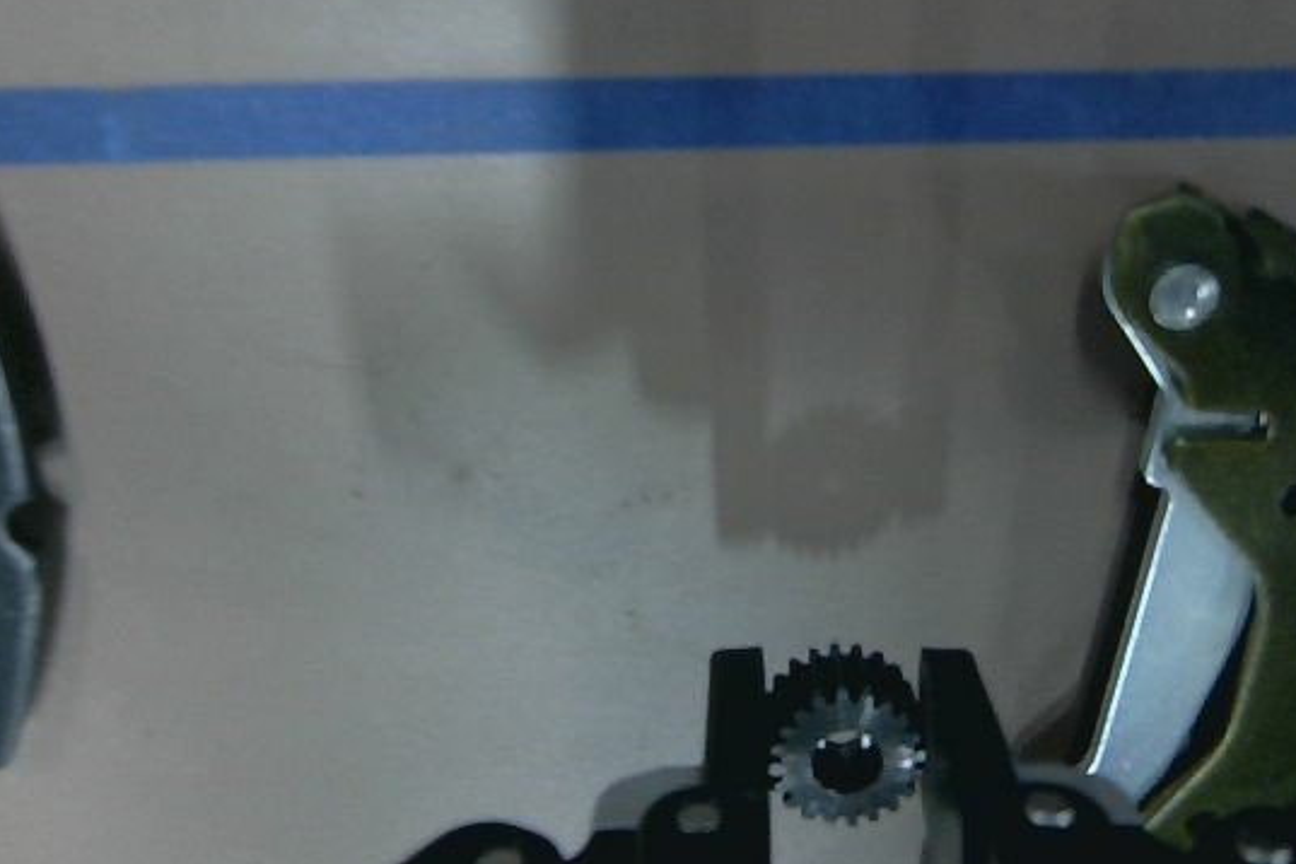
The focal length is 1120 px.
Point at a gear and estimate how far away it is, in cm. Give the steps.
Location: (848, 742)
Opposite edges: (777, 736), (917, 732)
Size in pixels = sqrt((917 - 777)^2 + (736 - 732)^2) = 140 px
Actual size ≈ 1.7 cm
Distance from the camera = focal length * actual size / size in pixels = 1120 * 1.7 / 140 = 13.6 cm
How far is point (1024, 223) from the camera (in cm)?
16.0
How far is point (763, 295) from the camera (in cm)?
16.1
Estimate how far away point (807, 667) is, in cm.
15.1
